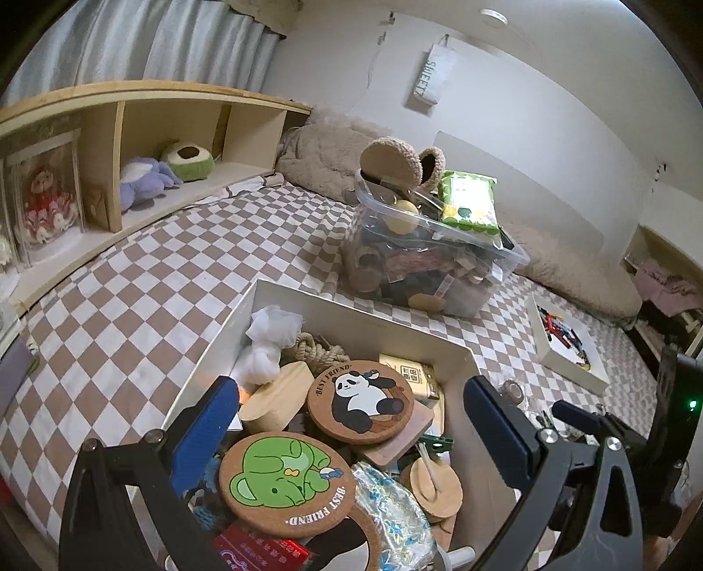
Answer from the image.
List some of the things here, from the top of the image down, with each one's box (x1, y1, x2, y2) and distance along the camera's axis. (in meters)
beige fluffy slipper: [360, 137, 446, 203], 0.404 m
purple plush toy: [120, 158, 183, 213], 0.413 m
clear plastic storage bin: [342, 171, 529, 318], 0.479 m
green wipes package: [439, 171, 500, 235], 0.436 m
white shallow box: [162, 281, 515, 557], 0.168 m
beige rope bundle: [282, 332, 350, 376], 0.277 m
round panda coaster: [307, 361, 414, 445], 0.228 m
wooden block: [239, 361, 315, 434], 0.208 m
wooden block: [353, 402, 434, 468], 0.195 m
round green elephant coaster: [219, 432, 355, 538], 0.148 m
wooden block: [400, 458, 463, 523], 0.169 m

